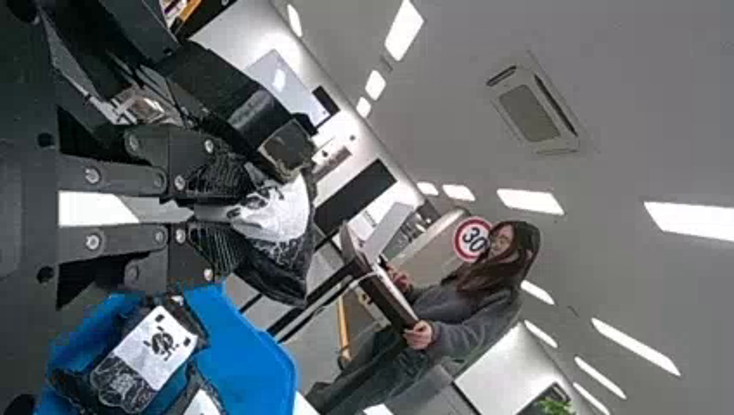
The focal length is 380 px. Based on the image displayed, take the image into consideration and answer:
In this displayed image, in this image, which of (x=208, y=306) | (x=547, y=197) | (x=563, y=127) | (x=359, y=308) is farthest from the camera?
(x=359, y=308)

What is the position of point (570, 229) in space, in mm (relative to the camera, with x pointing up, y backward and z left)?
(-242, -3928, -2082)

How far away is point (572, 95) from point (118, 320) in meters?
3.05

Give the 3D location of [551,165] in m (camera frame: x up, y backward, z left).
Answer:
(0.384, -3.502, -1.676)

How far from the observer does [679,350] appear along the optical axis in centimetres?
366.4

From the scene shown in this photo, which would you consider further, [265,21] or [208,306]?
[265,21]

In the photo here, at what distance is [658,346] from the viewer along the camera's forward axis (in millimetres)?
3934

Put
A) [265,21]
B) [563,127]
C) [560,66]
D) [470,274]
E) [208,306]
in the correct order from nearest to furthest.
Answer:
[208,306] → [470,274] → [560,66] → [563,127] → [265,21]

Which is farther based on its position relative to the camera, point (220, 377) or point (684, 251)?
point (684, 251)

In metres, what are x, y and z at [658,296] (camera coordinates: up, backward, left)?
(-0.825, -3.387, -2.607)

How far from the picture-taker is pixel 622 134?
2.56 metres

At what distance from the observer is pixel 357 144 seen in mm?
7496

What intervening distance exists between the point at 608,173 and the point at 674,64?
109.4 cm

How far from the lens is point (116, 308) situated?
0.38 meters

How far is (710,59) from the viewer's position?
182.3 cm

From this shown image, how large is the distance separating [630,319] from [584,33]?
10.671 ft

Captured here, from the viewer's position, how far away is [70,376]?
319 millimetres

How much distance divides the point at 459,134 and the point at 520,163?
0.98m

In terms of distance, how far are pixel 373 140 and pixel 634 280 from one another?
5121mm

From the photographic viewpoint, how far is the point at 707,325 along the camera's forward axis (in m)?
3.10

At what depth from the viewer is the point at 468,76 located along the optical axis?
369.2 centimetres

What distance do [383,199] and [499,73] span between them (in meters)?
4.44

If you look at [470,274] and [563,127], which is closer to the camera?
[470,274]
